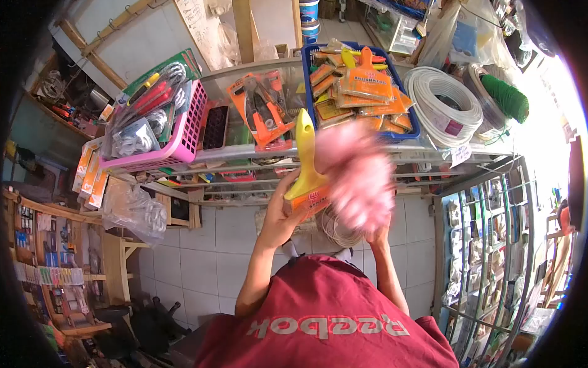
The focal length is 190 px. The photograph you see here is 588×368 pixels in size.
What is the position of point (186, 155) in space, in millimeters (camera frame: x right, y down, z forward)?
(-290, -77, 449)

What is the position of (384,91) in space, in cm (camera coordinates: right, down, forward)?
(17.8, -18.2, 31.2)

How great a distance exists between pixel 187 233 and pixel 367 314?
1.737 metres

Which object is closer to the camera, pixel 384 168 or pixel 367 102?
pixel 384 168

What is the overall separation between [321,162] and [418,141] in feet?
1.329

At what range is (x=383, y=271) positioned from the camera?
382 mm

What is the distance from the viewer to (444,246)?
3.824ft

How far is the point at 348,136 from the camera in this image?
8.53 inches

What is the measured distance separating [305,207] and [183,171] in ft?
2.093

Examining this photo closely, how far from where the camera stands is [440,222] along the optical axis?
1.252m

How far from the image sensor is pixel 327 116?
0.390m

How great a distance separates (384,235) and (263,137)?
0.367m

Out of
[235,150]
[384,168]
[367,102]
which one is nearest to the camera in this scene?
[384,168]

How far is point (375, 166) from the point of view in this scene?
0.238m

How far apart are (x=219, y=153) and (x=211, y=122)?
0.174 m

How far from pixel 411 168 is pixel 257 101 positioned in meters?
0.916

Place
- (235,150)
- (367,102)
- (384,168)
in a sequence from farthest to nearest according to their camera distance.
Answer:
(235,150)
(367,102)
(384,168)

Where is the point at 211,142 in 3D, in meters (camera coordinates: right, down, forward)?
(-0.272, -0.136, 0.580)

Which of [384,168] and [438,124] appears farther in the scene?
[438,124]

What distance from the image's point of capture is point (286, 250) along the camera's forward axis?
4.578 feet

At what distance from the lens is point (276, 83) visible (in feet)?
1.752

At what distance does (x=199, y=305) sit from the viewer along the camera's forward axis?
1.347 metres
